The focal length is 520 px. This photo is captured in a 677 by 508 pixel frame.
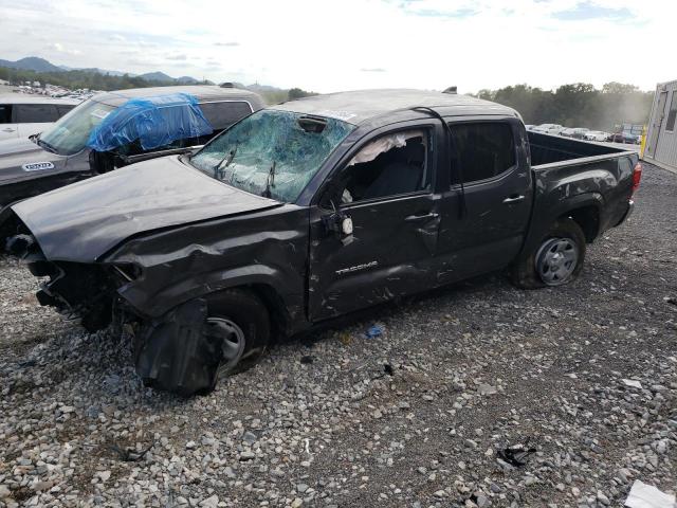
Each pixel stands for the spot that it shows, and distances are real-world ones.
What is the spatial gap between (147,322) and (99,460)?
2.57 feet

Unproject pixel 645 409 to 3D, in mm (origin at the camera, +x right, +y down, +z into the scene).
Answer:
(2054, 1036, 3508)

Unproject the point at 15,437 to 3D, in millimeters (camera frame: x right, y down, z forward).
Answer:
(-1825, 1037, 2965)

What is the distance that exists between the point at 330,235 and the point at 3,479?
2.26 meters

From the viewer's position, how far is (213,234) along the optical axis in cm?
314

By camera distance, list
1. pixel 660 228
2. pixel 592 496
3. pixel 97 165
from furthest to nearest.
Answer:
1. pixel 660 228
2. pixel 97 165
3. pixel 592 496

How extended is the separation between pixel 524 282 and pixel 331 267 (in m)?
2.46

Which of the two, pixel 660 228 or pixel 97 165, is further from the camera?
pixel 660 228

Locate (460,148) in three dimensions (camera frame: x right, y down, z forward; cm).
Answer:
(99, -85, 426)

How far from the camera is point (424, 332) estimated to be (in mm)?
4355

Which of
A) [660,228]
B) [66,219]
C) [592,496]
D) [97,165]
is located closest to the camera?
[592,496]

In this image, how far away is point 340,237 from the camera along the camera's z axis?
356cm

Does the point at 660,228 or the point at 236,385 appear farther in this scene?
the point at 660,228

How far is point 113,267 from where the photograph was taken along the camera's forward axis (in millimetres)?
3160

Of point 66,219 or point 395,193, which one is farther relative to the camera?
point 395,193

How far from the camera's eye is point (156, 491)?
2.67 meters

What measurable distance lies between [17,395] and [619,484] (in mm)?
3617

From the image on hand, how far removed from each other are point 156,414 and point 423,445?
1.63 meters

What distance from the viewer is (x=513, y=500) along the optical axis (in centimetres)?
274

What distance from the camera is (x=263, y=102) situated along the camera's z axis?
294 inches

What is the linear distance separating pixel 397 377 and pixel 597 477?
1.37m

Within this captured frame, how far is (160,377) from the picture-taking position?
3059 mm

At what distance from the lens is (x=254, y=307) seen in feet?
11.2
